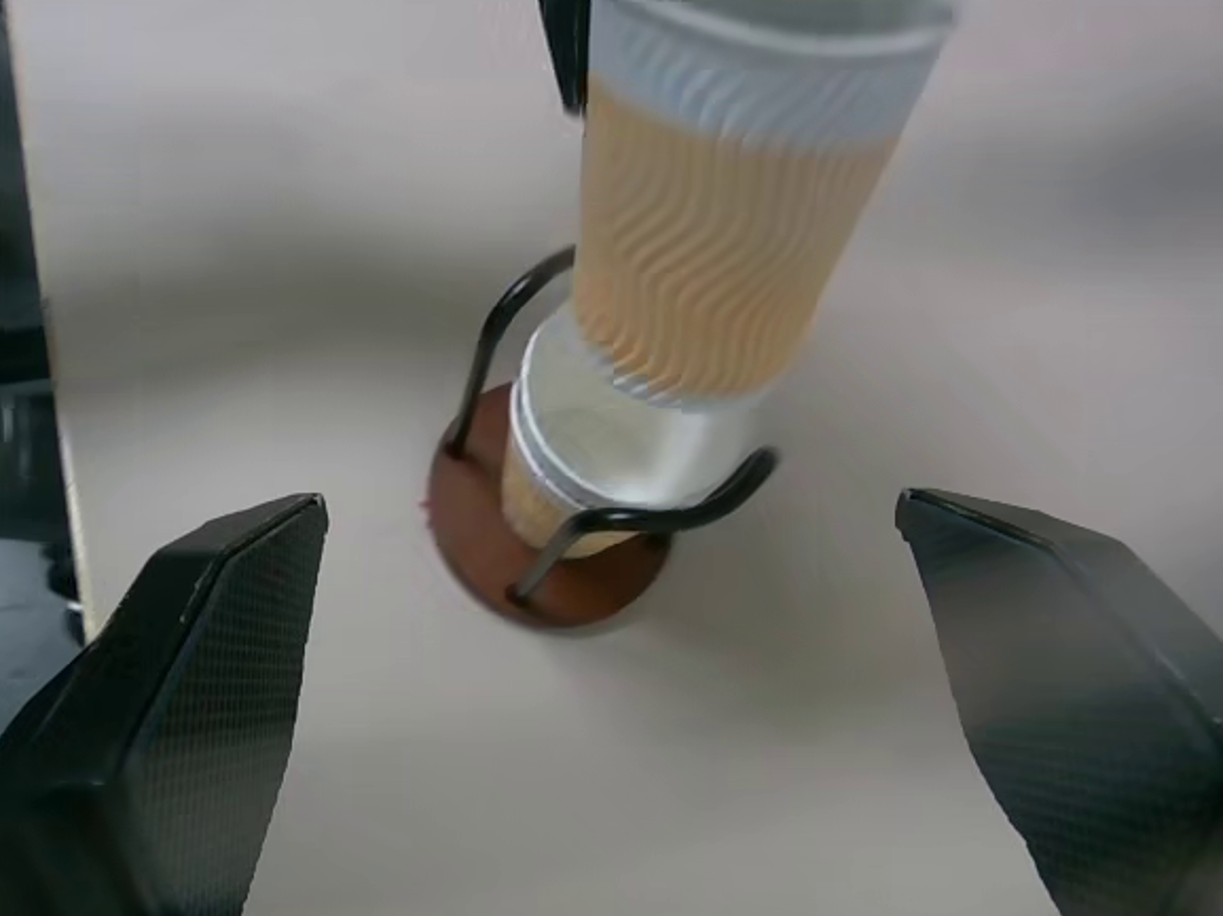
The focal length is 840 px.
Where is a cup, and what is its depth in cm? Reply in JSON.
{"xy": [754, 92], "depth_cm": 13.9}
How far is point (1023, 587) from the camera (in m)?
0.078
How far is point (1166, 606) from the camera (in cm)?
6.8
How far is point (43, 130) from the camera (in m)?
0.354
